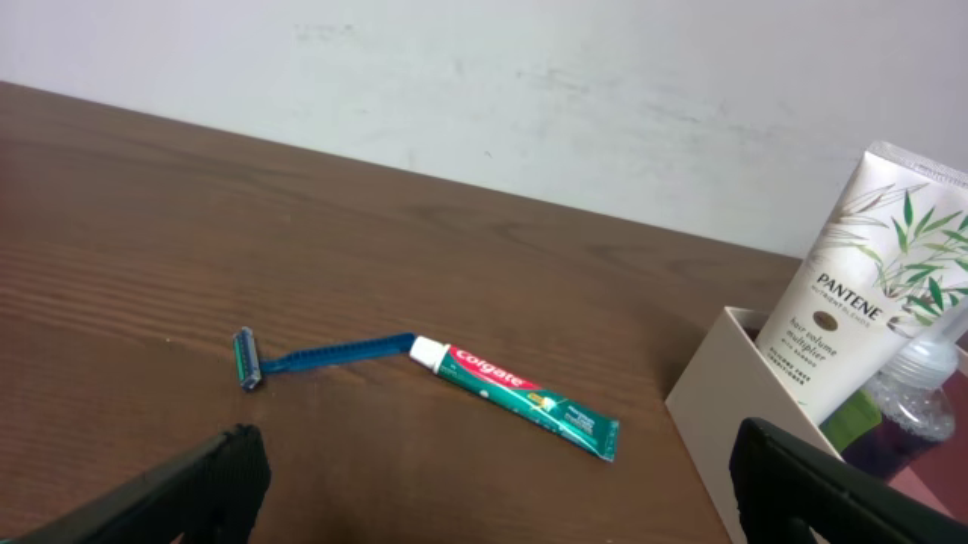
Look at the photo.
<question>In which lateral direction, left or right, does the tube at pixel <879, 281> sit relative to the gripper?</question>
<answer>Right</answer>
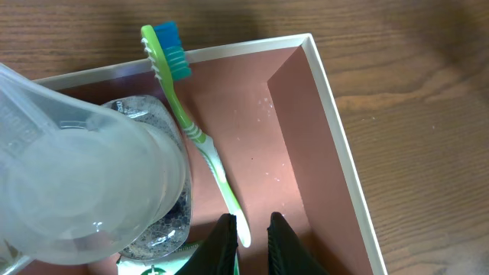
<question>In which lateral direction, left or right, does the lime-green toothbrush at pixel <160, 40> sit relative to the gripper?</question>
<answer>Left</answer>
